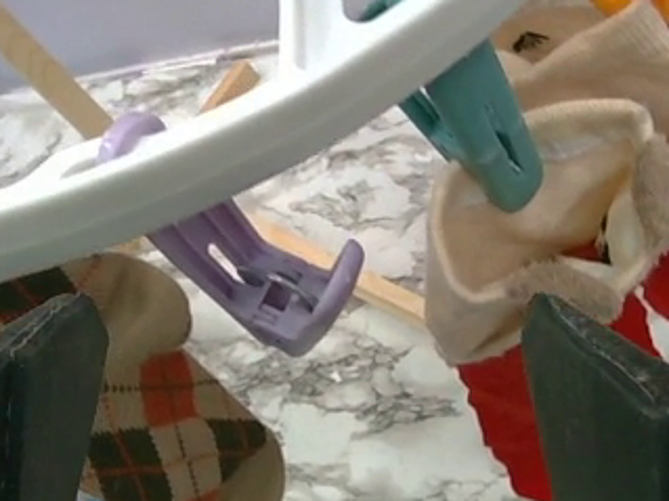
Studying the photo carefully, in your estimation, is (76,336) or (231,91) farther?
(231,91)

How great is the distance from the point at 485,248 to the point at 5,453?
0.377 ft

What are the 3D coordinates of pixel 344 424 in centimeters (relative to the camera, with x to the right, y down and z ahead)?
(0.7, 11.5, 55.2)

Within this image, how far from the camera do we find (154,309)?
32.0cm

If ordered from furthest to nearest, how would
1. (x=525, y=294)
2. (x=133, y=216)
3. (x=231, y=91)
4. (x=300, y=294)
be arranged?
(x=231, y=91), (x=525, y=294), (x=300, y=294), (x=133, y=216)

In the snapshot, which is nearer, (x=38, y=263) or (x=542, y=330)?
(x=38, y=263)

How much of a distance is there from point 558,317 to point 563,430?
0.057 feet

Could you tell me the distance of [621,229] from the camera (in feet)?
0.615

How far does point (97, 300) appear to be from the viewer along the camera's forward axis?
30.6 centimetres

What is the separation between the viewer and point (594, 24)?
20.1cm

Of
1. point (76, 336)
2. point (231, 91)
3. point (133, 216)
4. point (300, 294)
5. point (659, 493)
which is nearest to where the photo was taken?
point (659, 493)

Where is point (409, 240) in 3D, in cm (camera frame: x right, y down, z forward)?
(5.5, -0.8, 59.9)

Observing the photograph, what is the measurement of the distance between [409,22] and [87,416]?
86 millimetres

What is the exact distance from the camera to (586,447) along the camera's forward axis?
0.114 m

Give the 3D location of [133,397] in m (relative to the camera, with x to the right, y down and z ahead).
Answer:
(-0.077, 0.056, 0.319)

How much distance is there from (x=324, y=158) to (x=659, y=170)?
0.500 m

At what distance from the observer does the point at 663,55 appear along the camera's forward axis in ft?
0.641

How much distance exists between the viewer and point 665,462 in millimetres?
86

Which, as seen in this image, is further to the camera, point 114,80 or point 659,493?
point 114,80

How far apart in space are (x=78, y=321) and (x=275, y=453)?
281 mm

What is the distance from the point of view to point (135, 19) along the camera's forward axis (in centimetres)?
76.6

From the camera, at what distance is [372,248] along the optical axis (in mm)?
608

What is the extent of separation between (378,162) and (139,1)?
0.930 ft
